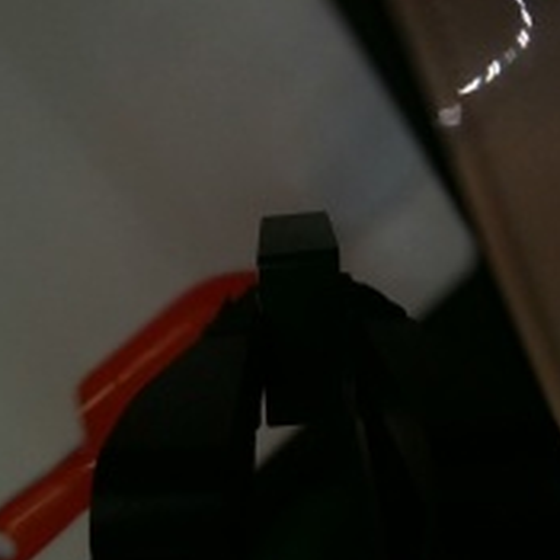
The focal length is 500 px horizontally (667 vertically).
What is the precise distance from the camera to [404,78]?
0.563 ft

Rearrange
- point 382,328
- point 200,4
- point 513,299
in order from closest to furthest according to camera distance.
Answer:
point 382,328 < point 200,4 < point 513,299

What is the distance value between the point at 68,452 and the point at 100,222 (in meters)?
0.091

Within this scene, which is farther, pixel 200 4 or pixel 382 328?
pixel 200 4

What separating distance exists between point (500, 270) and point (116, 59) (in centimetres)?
15.5

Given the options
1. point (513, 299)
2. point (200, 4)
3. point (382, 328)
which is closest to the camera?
point (382, 328)

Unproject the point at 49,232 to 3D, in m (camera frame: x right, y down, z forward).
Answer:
(-0.091, -0.014, 0.196)

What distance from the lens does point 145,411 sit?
8.4 cm

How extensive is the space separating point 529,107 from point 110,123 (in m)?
0.150

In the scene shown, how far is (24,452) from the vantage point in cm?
23.4

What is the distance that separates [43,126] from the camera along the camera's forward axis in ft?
0.596

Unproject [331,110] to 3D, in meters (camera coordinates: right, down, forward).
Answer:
(0.018, -0.045, 0.176)

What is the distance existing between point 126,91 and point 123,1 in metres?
0.023

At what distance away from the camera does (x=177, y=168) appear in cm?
18.5

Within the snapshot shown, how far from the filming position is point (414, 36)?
16.7 cm

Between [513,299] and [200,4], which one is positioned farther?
[513,299]

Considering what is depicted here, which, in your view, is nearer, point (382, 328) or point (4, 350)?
point (382, 328)

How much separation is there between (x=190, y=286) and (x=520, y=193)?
0.419 feet

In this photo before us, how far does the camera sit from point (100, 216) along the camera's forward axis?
192 millimetres

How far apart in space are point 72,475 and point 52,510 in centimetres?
2.0

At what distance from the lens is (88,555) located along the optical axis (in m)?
0.071

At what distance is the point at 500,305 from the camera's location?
7.84 inches

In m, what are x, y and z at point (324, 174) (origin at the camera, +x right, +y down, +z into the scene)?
(0.016, -0.029, 0.184)
